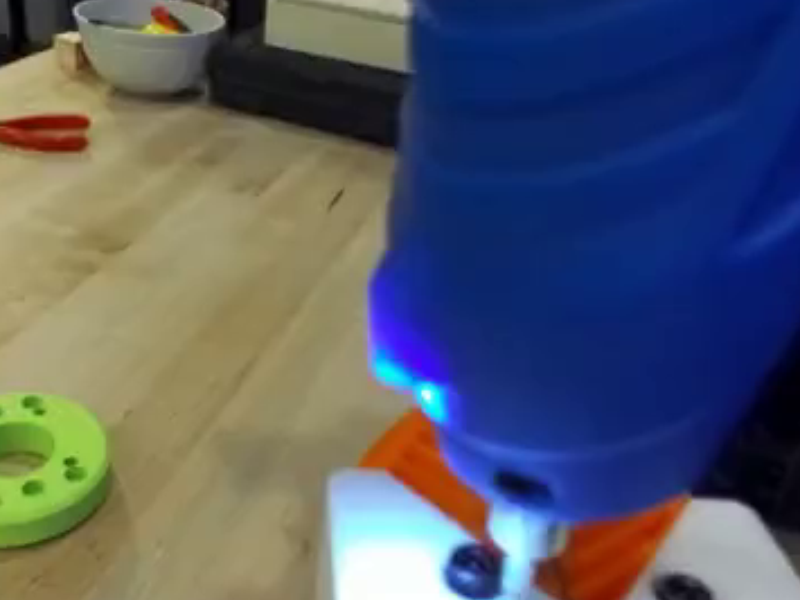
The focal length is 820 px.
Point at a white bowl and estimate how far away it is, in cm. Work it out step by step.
Location: (147, 43)
Edge pixels: (84, 46), (212, 46)
Span in the image = 212 - 84 = 128 px
Physical span ~ 12.5 cm
Distance from the camera = focal length * physical span / span in the image = 820 * 12.5 / 128 = 80.1 cm
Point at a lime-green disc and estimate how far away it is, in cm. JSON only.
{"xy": [10, 468], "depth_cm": 38.9}
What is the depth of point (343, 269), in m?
0.59
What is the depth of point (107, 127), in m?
0.77
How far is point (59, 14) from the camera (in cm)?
254.2
